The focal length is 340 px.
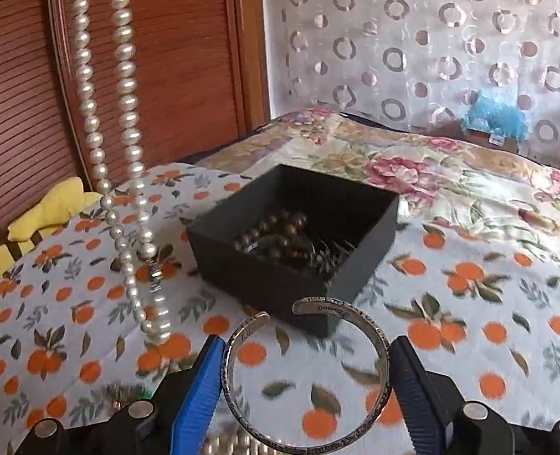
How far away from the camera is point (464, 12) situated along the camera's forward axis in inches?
54.28

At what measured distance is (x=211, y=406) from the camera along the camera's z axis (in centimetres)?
9.2

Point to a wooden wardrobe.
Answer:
[5,78]

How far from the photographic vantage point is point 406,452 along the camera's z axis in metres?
0.154

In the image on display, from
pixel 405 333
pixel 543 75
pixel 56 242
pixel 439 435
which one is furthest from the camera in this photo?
pixel 543 75

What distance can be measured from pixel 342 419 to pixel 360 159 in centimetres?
107.5

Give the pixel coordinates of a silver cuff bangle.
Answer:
(306, 377)

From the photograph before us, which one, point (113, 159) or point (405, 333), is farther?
point (113, 159)

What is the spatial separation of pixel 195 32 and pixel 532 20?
64.98 inches

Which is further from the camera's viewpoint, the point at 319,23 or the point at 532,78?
the point at 319,23

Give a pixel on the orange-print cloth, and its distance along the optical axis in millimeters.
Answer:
(476, 328), 217 millimeters

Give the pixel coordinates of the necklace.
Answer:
[126,106]

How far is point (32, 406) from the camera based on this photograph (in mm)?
190

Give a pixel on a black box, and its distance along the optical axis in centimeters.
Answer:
(293, 239), 29.6 centimeters

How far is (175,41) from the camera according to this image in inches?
38.95

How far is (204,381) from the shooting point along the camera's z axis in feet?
0.299

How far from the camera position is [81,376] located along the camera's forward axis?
0.215 meters

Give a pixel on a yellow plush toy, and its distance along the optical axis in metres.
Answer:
(32, 223), 0.565 metres

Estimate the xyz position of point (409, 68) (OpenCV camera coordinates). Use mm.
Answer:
(727, -943, 1739)

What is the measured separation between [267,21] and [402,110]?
3.582ft

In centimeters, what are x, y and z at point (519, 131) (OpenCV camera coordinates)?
(126.2, -55.5, 145.2)

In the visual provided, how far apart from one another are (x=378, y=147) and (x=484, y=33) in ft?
3.495

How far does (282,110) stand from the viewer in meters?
2.368
